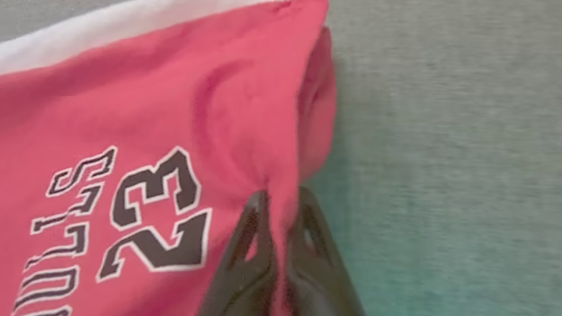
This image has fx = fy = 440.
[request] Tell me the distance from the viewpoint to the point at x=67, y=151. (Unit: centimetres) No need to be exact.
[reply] 17 centimetres
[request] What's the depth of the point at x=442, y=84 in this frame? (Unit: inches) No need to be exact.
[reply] 7 inches
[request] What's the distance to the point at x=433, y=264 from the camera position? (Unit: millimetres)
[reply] 144 millimetres
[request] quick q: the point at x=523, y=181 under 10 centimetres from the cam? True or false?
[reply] false
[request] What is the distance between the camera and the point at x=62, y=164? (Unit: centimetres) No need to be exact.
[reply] 17 centimetres
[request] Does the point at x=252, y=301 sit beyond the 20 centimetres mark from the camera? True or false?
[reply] false
